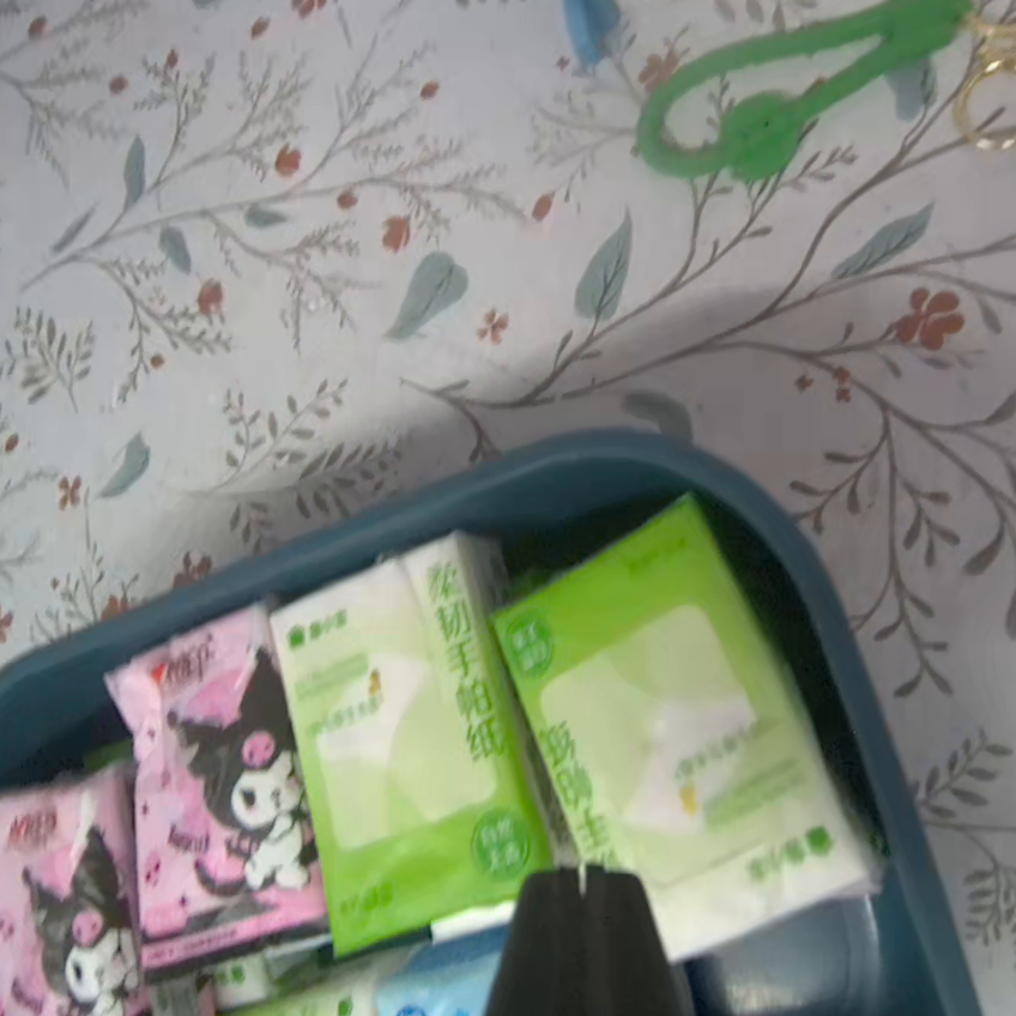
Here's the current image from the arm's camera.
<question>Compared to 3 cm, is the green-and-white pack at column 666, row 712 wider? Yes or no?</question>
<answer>yes</answer>
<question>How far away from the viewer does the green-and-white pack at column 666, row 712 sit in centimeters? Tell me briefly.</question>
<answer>The distance from the camera to the green-and-white pack at column 666, row 712 is 15.7 cm.</answer>
